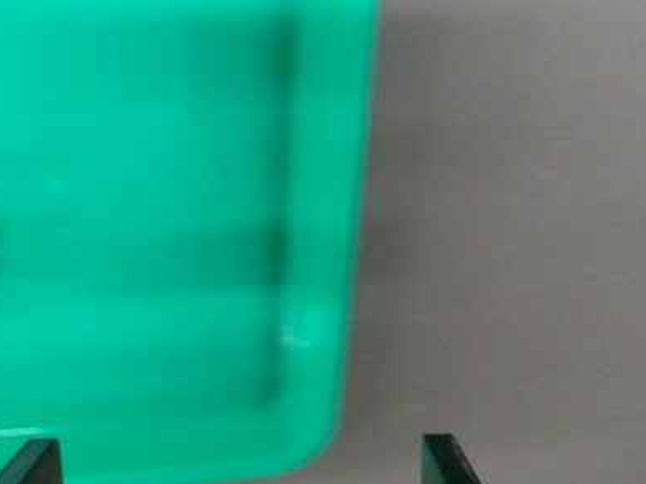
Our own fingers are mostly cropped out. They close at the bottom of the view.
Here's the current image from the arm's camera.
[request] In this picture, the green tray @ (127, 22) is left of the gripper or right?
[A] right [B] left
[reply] [B]
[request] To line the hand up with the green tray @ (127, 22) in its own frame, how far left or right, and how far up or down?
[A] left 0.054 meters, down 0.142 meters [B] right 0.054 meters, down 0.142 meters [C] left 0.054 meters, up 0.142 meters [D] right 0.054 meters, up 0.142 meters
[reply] [C]
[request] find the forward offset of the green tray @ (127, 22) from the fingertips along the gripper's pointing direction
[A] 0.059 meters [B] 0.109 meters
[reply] [B]
